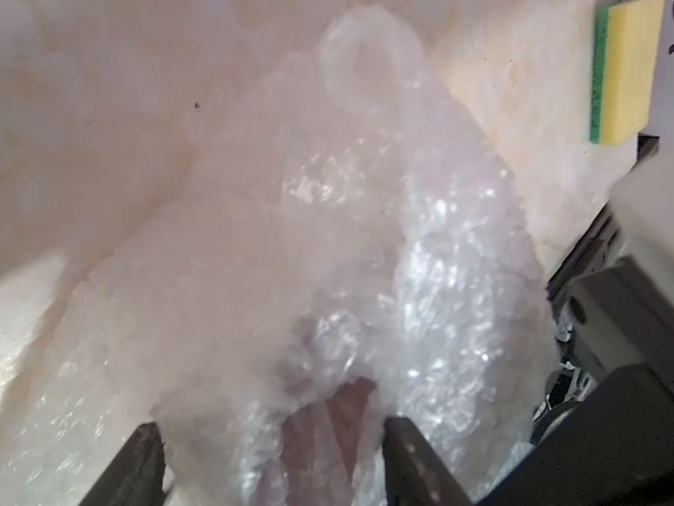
How far from the camera would you say point (x=62, y=106) is? Roughly is fine. -> about 114 millimetres
how much further back is point (x=473, y=65) compared to point (x=118, y=203)
Roughly is fine. -> about 146 millimetres
Camera-wise, point (x=165, y=447) or point (x=112, y=31), which is closer? -> point (x=165, y=447)
What's the z-distance of point (x=46, y=278) from the camera? Roughly is fine. -> about 121 millimetres
Distance, point (x=473, y=65) to point (x=112, y=31)? Roughly is fine. -> about 223 millimetres
How far away from the viewer does point (x=488, y=52) sit? Roughly is fine. -> about 288 millimetres
distance point (x=118, y=203) and point (x=62, y=106)
Roughly is fine. -> about 32 millimetres
What is the true 3D distance from point (x=165, y=447) to point (x=46, y=278)? Roughly is fine. -> about 66 millimetres
